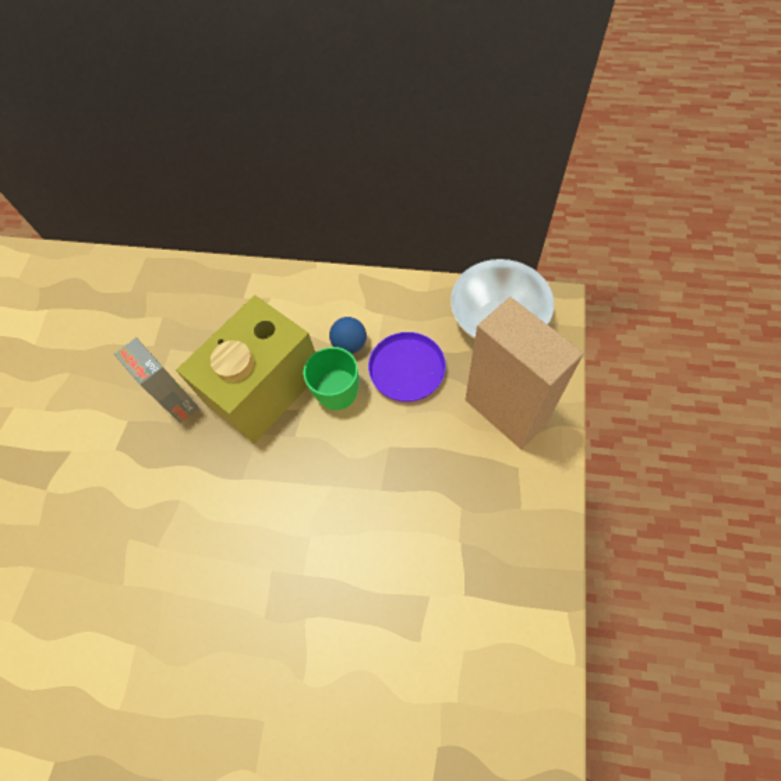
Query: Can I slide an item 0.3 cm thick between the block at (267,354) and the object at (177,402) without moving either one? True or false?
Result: True.
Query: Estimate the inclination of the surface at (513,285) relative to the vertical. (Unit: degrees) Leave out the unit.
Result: 48
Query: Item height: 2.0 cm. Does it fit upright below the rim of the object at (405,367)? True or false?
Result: False.
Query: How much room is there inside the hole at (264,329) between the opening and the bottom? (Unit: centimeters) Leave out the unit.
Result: 2.4
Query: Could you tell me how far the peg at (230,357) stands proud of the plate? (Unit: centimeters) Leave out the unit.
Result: 1.3
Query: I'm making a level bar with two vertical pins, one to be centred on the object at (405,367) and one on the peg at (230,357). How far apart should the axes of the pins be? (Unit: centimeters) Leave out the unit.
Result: 16.0
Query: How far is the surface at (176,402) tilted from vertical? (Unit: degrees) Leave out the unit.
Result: 0
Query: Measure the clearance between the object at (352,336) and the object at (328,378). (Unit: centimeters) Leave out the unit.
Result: 1.2
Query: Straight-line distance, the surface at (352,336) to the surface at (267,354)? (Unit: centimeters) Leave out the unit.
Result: 9.5
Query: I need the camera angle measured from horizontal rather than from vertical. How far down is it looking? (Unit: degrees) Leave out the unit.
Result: 65
